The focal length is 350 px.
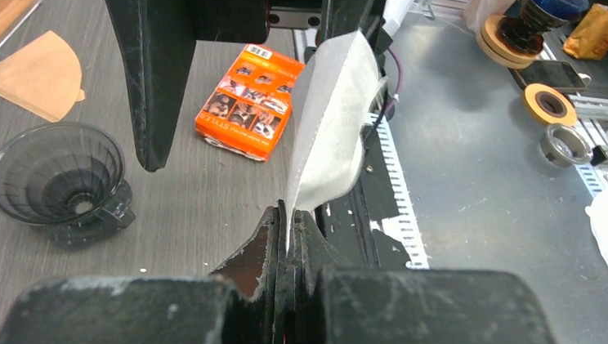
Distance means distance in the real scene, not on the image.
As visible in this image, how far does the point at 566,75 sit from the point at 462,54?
0.221 metres

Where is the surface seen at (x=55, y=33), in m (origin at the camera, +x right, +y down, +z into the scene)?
(-0.343, -0.190, 0.472)

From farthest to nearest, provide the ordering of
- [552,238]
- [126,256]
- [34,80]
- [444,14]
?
1. [444,14]
2. [552,238]
3. [34,80]
4. [126,256]

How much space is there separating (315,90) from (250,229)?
0.309m

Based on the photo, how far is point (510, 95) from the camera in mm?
661

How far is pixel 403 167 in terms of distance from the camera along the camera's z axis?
20.03 inches

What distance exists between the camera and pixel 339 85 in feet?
0.375

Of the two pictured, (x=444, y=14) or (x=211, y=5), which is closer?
(x=211, y=5)

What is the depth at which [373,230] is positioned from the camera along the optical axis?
1.452 feet

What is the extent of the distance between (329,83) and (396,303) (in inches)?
3.65

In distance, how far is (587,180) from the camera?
1.953ft

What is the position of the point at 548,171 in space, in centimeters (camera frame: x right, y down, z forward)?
(40.0, -0.1, 58.3)

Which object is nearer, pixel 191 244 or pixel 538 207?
pixel 191 244

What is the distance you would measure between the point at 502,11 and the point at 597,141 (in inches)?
11.90

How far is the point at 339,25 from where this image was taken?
11.5cm

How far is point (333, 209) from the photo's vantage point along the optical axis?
443 millimetres

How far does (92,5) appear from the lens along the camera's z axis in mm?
518

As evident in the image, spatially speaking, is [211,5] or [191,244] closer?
[211,5]

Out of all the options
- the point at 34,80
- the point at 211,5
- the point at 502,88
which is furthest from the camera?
the point at 502,88

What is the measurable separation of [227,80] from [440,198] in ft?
1.107

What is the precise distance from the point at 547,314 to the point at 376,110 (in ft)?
1.157

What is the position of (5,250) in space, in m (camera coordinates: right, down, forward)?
(-0.288, 0.076, 0.329)

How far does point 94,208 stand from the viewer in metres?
0.294
